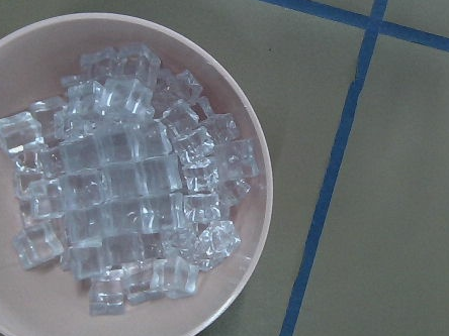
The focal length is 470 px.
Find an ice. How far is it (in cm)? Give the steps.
Pixel: (18, 131)
Edge pixels: (13, 115), (24, 148)
Apparent span = √((24 − 13)² + (148 − 115)²) = 35 px
Physical span ≈ 2.3 cm
Distance from the camera = focal length × physical span ÷ apparent span = 470 × 2.3 ÷ 35 = 30.9 cm
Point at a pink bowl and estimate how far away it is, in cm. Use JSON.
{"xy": [36, 307], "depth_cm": 30.2}
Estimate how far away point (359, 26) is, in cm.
35.6
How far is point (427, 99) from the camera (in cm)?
35.7
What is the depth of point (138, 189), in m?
0.302
